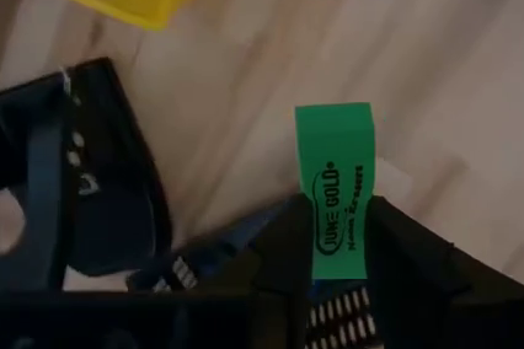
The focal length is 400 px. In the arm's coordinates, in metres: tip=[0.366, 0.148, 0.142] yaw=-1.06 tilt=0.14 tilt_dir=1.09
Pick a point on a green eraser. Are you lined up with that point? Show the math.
Green eraser: pixel (335, 191)
Where the gripper would land: (344, 219)
Offset right in the image ≈ -0.003 m
Offset up in the image ≈ 0.011 m
Image right, in the arm's axes = (cos(yaw), sin(yaw)) = (cos(-1.06), sin(-1.06)) = (0.489, -0.872)
Image up, in the arm's axes = (-sin(yaw), cos(yaw)) = (0.872, 0.489)
Move = offset right × image right + offset up × image up = -0.003 × (0.489, -0.872) + 0.011 × (0.872, 0.489) = (0.008, 0.008) m
Target = tip + move = (0.366, 0.148) + (0.008, 0.008) = (0.374, 0.156) m
Length of the move = √(0.008² + 0.008²) = 0.011 m
Lined up (within 0.02 m)? 0.011 < 0.02, so yes
